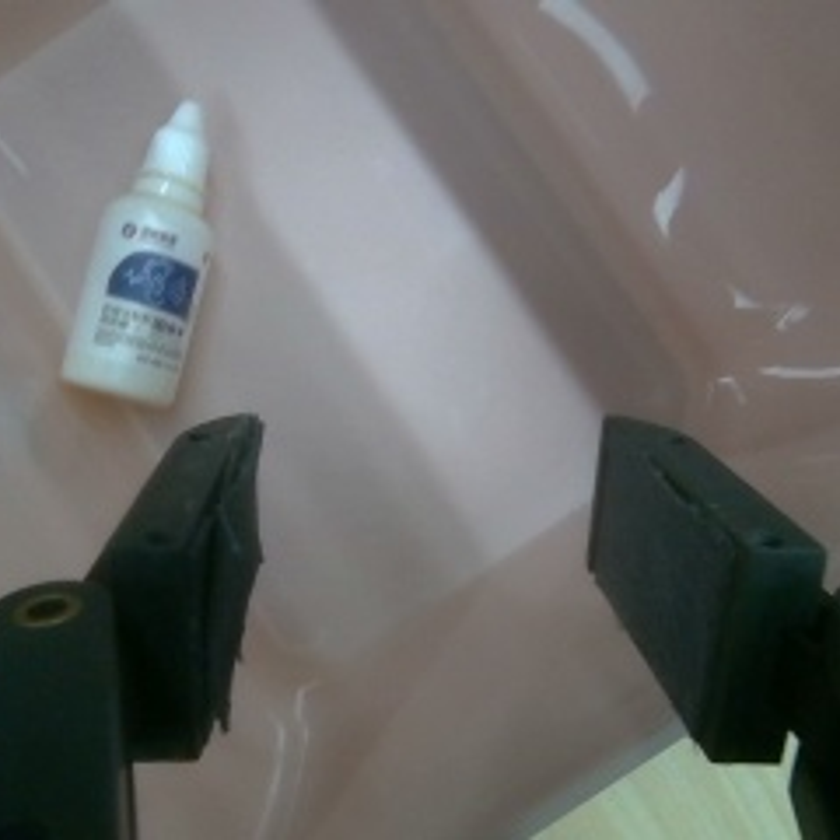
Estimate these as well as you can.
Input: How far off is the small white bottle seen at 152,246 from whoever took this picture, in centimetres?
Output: 18.9 centimetres.
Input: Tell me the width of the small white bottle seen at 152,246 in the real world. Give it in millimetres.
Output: 28 millimetres.
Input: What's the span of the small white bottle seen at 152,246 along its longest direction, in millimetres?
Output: 82 millimetres.
